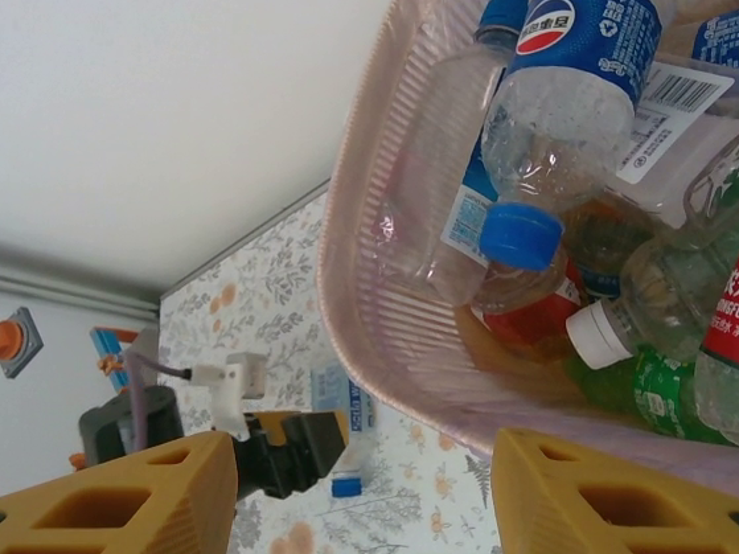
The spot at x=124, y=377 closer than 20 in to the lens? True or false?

False.

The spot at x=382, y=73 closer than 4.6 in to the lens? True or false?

False.

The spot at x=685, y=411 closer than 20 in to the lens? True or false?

True.

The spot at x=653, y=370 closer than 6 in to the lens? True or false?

False.

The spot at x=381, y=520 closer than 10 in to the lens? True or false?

False.

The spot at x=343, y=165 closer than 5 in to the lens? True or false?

False.

